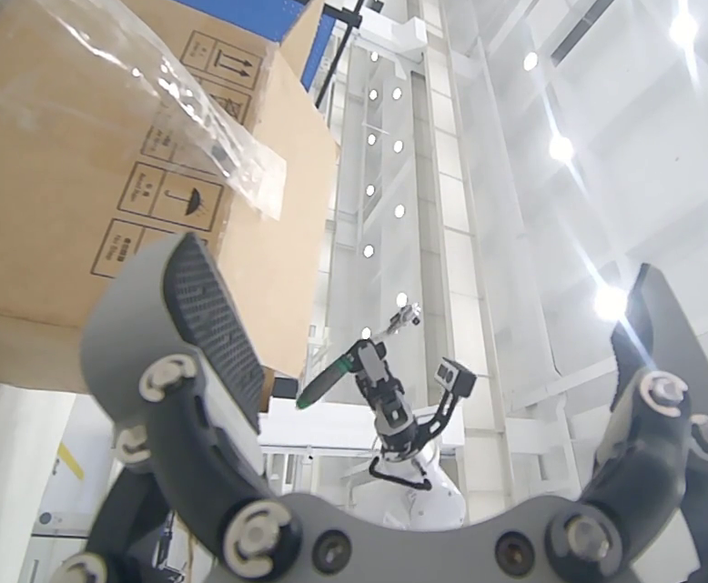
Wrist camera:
Quick one: depth of the spot at pixel (219, 196)?
26.1cm

Which is further off, the spot at pixel (70, 120) or the spot at pixel (230, 21)?
the spot at pixel (230, 21)

distance the spot at pixel (229, 243) and the spot at pixel (70, 120)
10.7cm

Say the depth of the spot at pixel (570, 473).
603.0cm

